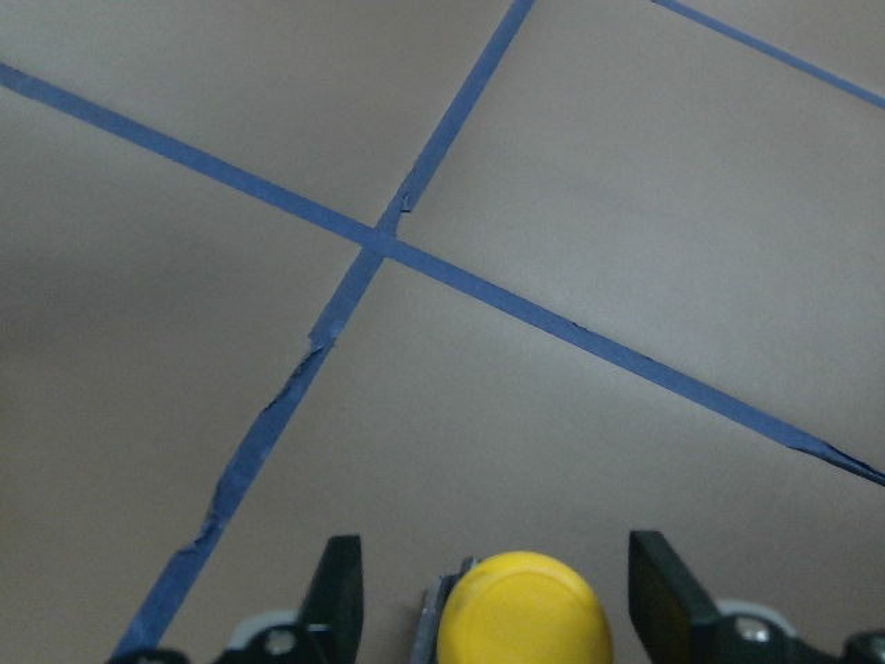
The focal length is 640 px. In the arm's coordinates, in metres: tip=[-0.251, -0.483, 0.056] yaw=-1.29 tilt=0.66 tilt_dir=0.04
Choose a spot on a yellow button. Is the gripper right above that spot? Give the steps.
Yellow button: at (524, 609)
Where the gripper would land: (492, 563)
Error right in the picture ≈ 0.000 m
Error up in the picture ≈ -0.014 m
Picture right, in the arm's axes = (cos(yaw), sin(yaw)) = (cos(-1.29), sin(-1.29)) = (0.277, -0.961)
Picture up, in the arm's axes = (-sin(yaw), cos(yaw)) = (0.961, 0.277)
Move = error right × picture right + error up × picture up = 0.000 × (0.277, -0.961) + (-0.014) × (0.961, 0.277) = (-0.013, -0.004) m
New position = tip + move = (-0.251, -0.483) + (-0.013, -0.004) = (-0.264, -0.487) m
Distance to move = √((-0.013)² + (-0.004)²) = 0.014 m
Lined up (within 0.02 m)? 0.014 < 0.02, so yes
